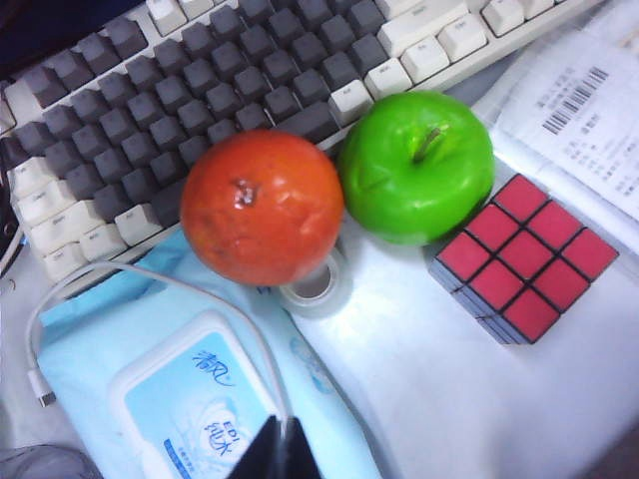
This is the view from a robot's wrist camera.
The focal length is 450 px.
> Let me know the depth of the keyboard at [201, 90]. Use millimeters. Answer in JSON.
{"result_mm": 260}
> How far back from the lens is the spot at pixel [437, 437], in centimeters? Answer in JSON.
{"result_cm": 24.8}
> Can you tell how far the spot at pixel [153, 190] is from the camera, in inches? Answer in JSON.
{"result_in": 10.2}
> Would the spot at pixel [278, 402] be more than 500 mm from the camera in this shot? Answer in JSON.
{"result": false}
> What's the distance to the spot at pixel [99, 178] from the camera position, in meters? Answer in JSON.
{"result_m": 0.264}
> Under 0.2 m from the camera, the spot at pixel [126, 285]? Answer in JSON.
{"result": false}
